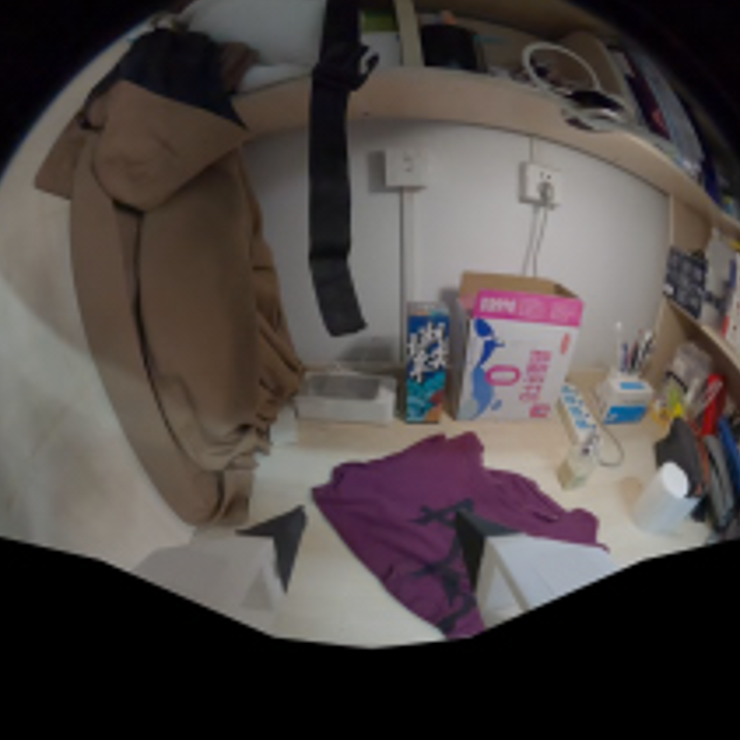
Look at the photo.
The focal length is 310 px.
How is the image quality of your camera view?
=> Slightly blurry, with fisheye distortion and dark edges.
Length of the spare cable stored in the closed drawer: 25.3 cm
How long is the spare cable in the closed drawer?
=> The spare cable is 25.3 cm long.
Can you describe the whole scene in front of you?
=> I see a light wooden desk with a purple garment spread on it, and cartons and small items standing toward the back and right. A brown hooded coat hangs on the left, and a black strap hangs down from a cluttered shelf above. Two outlets are on the pale wall behind the desk.
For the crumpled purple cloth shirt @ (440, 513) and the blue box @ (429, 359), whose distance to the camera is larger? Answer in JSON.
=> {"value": "blue box"}
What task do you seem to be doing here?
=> I seem to be handling or folding a purple piece of clothing on a desk.
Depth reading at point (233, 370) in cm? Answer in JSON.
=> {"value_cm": 38.8}
